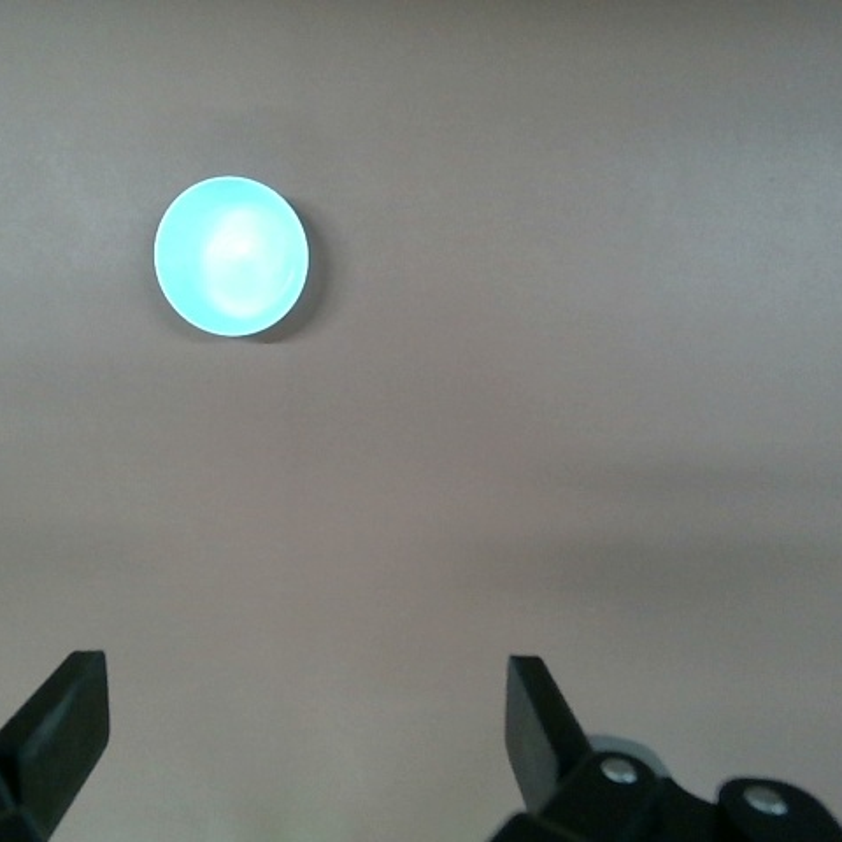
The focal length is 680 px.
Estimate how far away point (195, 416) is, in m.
0.586
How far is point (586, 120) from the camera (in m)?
0.532
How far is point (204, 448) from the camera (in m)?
0.590
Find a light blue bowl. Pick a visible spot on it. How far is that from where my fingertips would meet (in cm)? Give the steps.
Where the fingertips would meet: at (314, 670), depth ≈ 16.4 cm
Light blue bowl: at (232, 241), depth ≈ 55.1 cm
Forward = object depth − fingertip depth = 55.1 − 16.4 = 38.7 cm
Right of the fingertips ≈ -9.2 cm
Down from the fingertips ≈ -20.8 cm
Straight-line distance = √(forward² + right² + down²) = √(38.7² + (-9.2)² + (-20.8)²) = 44.9 cm
